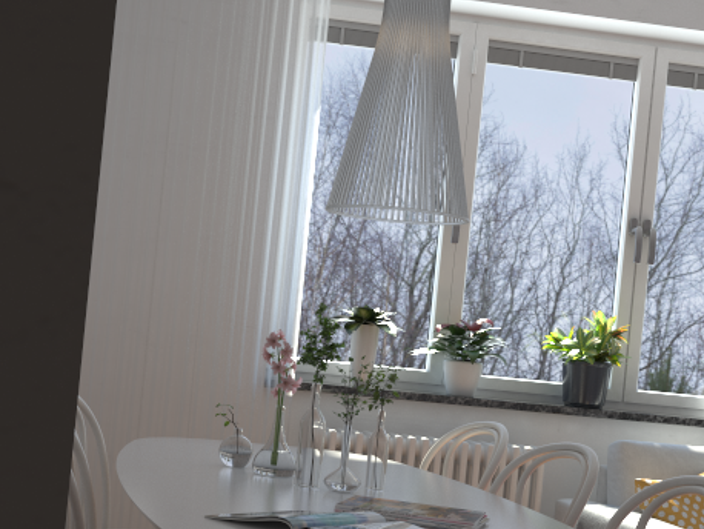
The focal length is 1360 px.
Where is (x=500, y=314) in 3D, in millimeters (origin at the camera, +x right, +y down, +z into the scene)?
(594, 203, 5555)

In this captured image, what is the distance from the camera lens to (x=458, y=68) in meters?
5.51

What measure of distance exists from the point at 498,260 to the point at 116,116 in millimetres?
1665

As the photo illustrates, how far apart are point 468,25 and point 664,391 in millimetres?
1694

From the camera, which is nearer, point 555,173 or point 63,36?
point 63,36

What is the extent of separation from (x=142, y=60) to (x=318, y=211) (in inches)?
37.4

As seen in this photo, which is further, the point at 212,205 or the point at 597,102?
the point at 597,102

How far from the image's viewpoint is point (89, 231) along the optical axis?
1.07ft

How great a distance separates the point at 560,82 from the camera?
5641 millimetres

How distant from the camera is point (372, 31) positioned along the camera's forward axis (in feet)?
17.9

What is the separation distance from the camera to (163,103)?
4.95 meters

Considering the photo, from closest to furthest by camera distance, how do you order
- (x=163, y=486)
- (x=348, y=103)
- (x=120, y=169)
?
(x=163, y=486), (x=120, y=169), (x=348, y=103)

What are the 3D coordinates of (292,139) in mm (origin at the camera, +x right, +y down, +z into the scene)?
(-222, -463, 5068)

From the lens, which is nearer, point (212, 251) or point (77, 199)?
point (77, 199)

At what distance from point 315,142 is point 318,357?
2.13 m

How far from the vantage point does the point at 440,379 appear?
5454 millimetres

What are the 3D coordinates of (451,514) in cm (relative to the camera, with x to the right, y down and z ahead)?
(19, 49, 266)

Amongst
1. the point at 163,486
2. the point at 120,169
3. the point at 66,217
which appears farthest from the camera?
the point at 120,169

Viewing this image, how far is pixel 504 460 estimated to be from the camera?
5043mm

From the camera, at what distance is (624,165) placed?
569 cm

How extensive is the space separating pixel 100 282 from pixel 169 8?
1.03 metres

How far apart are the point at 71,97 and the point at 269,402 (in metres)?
4.71

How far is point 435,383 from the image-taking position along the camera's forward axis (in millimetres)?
5449
